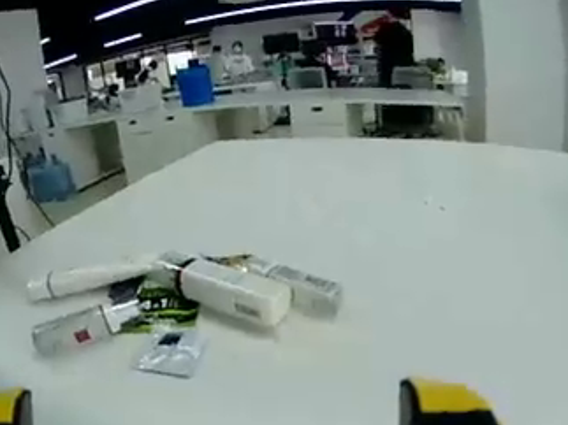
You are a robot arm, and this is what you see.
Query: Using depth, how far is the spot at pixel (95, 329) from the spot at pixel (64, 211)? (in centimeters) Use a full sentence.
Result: In the real scene, the spot at pixel (95, 329) and the spot at pixel (64, 211) are separated by 316.7 centimeters, point to point.
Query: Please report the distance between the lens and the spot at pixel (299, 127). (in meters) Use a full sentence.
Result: The distance from the camera to the spot at pixel (299, 127) is 2.485 meters.
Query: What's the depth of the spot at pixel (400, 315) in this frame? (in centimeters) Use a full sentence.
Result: The depth of the spot at pixel (400, 315) is 35.1 centimeters.
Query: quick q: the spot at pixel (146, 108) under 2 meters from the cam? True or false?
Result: false
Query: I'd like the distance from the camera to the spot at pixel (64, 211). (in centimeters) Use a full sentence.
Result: From the viewpoint of this photo, the spot at pixel (64, 211) is 292.8 centimeters away.
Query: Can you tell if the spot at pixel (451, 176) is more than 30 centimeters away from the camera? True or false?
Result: true
